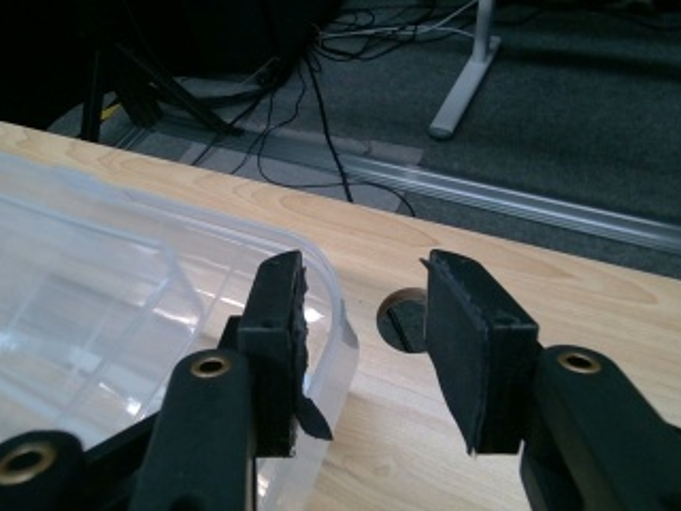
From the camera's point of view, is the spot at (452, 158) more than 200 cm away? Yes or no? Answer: no
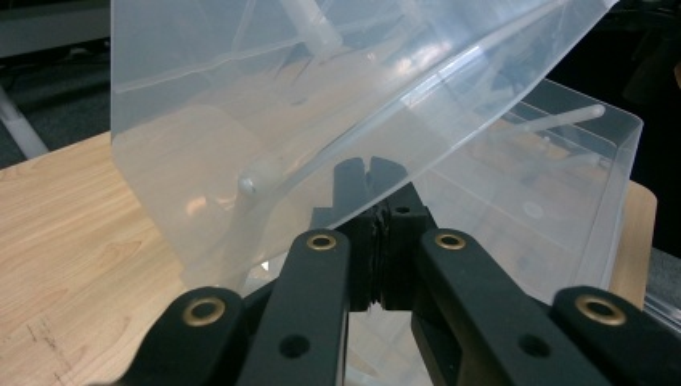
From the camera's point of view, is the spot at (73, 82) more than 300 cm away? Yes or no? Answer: no
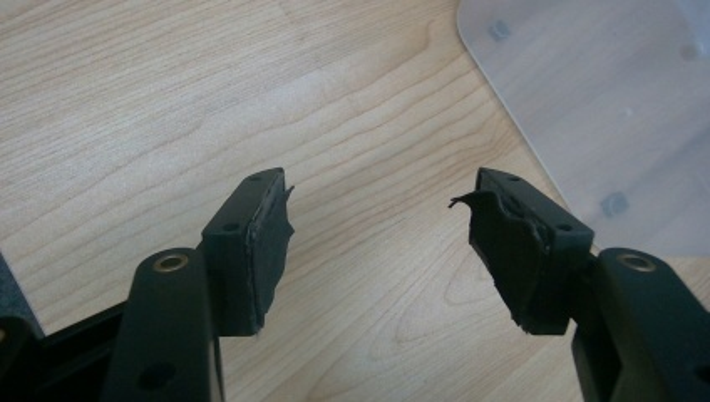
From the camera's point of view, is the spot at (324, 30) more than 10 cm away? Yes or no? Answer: yes
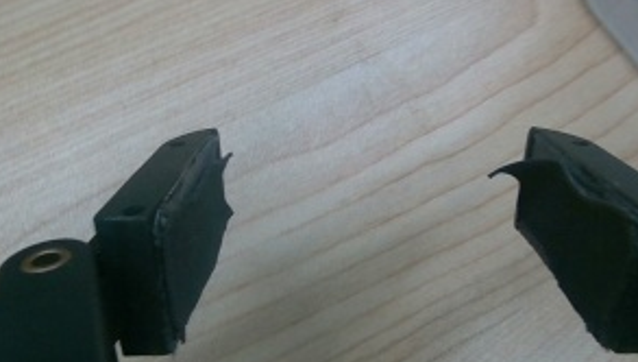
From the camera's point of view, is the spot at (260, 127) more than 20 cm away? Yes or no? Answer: no
